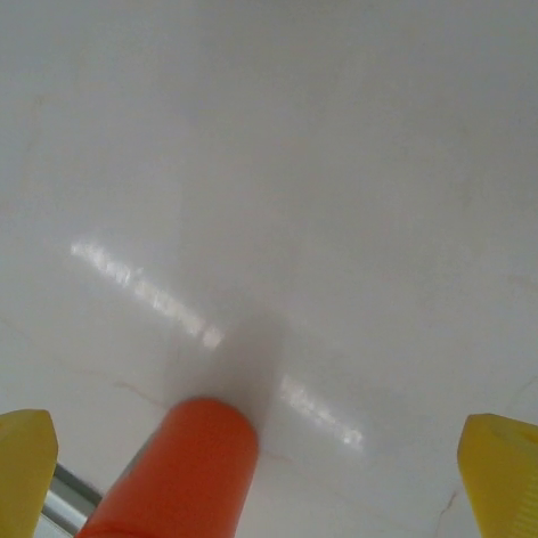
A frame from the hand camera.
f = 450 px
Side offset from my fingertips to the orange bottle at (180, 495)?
Left by 0.026 m
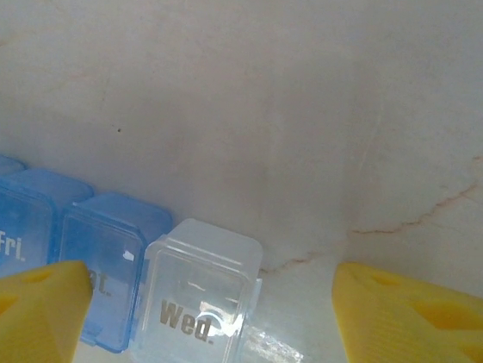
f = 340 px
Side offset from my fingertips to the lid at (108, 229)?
Left by 0.027 m
